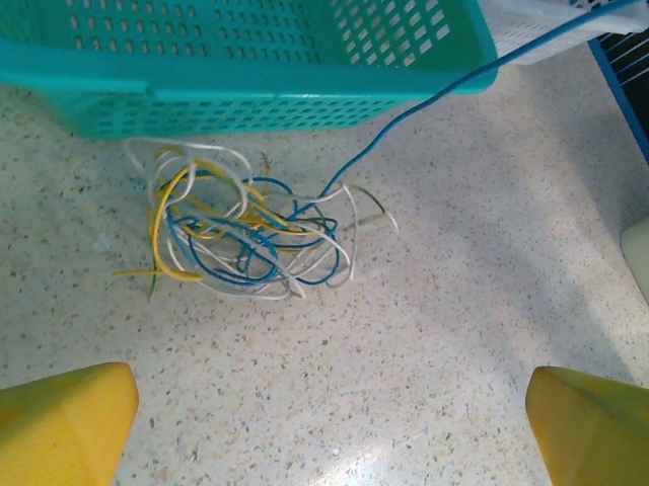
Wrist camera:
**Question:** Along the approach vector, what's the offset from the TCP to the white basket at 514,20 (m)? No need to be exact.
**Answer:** 0.27 m.

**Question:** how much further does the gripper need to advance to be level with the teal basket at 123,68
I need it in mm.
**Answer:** 71 mm.

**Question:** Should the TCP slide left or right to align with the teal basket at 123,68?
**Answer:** Left.

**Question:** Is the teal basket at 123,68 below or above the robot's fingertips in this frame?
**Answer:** Above.

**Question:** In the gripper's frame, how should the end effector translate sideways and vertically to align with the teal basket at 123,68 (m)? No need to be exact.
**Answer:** Left 0.07 m and up 0.07 m.

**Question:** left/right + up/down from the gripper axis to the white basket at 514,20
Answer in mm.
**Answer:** Right 134 mm and up 88 mm.

